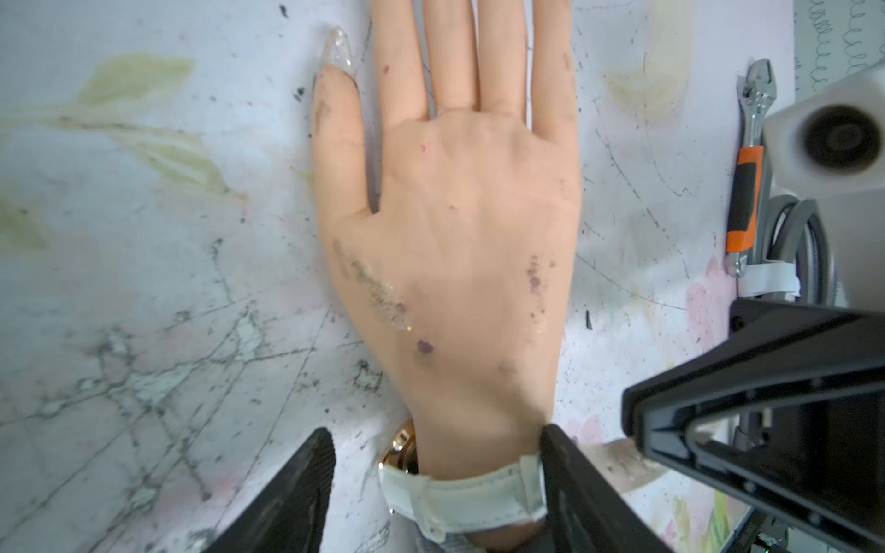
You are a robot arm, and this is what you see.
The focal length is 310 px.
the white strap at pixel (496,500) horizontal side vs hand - Right
